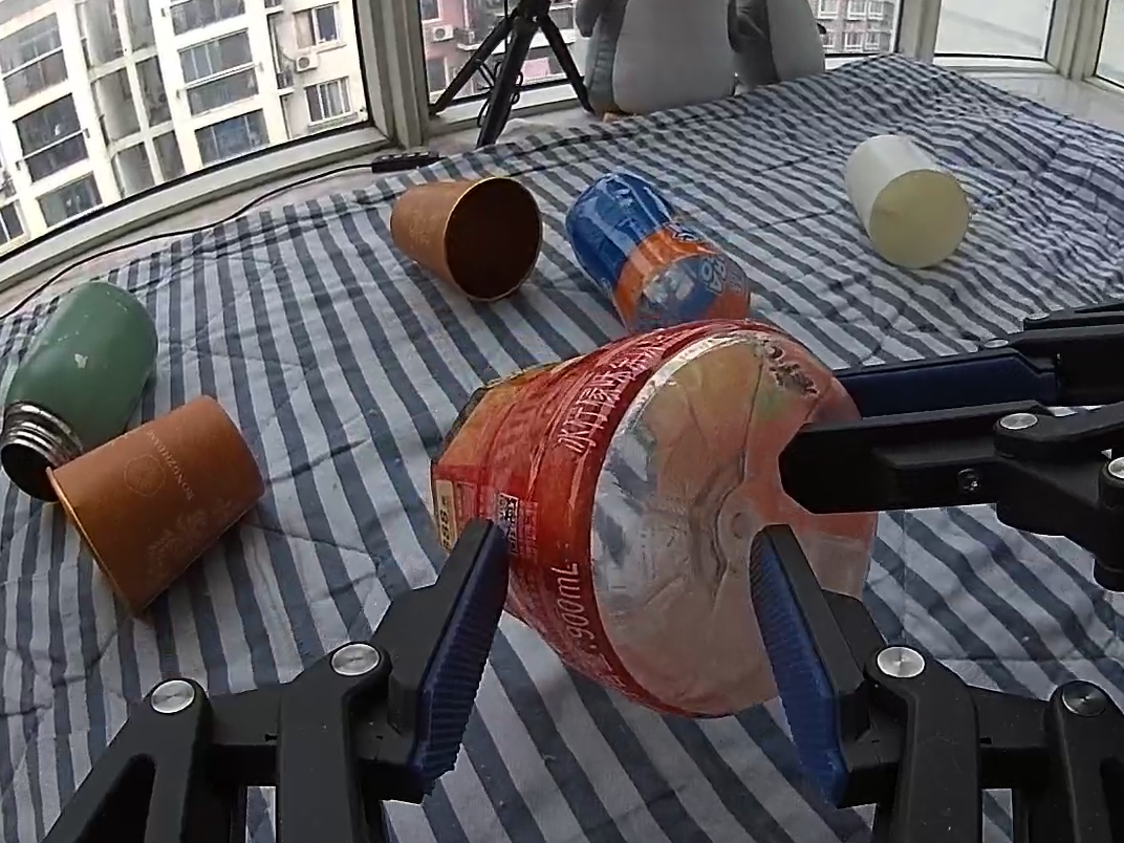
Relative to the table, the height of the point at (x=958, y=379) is 11.8 centimeters.
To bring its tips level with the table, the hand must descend 9.9 centimeters.
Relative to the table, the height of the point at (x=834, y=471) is 11.7 centimeters.
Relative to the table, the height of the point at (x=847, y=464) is 11.9 centimeters.
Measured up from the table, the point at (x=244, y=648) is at 0.0 centimeters.
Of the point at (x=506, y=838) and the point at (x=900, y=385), the point at (x=900, y=385) is higher.
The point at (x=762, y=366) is 13.0 centimeters above the table.
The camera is 20.8 centimeters above the table.
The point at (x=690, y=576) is 10.7 centimeters above the table.
